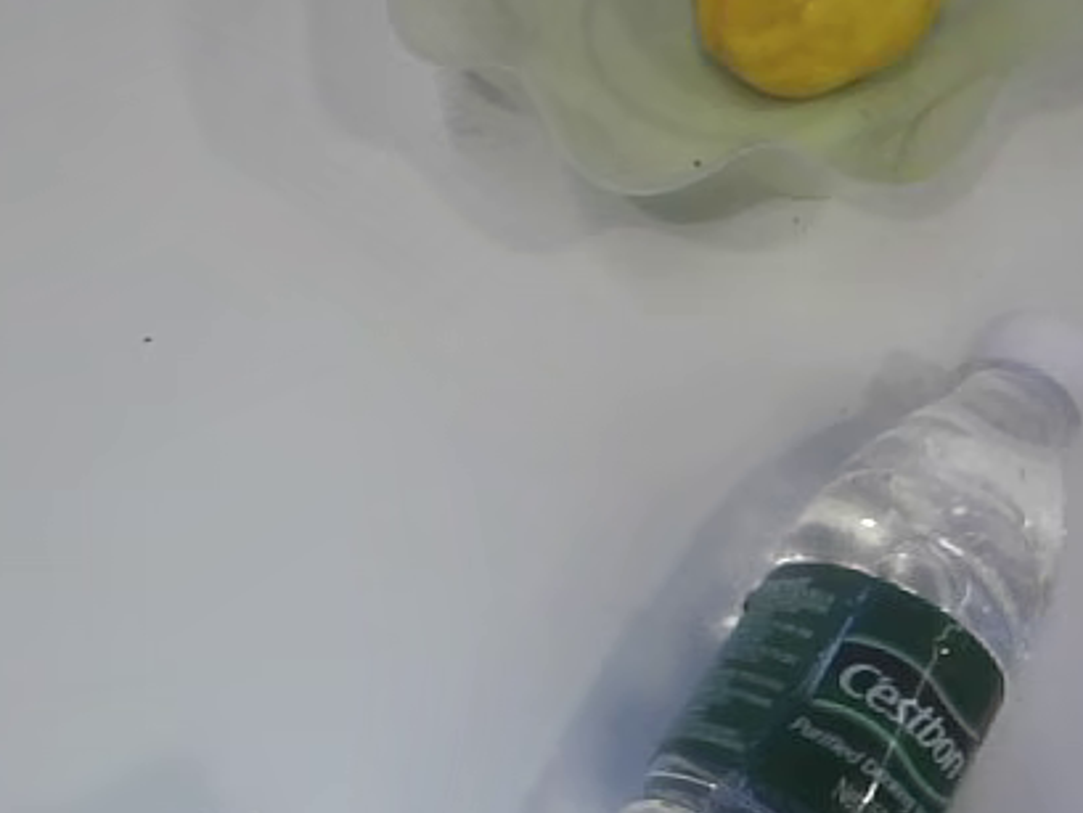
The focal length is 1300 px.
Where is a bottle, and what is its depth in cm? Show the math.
Position in the image: (848, 697)
Opposite edges: (764, 580), (992, 715)
Apparent span = √((992 − 764)² + (715 − 580)²) = 265 px
True span ≈ 5.6 cm
Distance from the camera = focal length × true span / apparent span = 1300 × 5.6 / 265 = 27.5 cm
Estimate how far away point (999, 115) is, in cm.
40.6
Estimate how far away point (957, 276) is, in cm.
38.2
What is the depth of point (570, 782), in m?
0.325
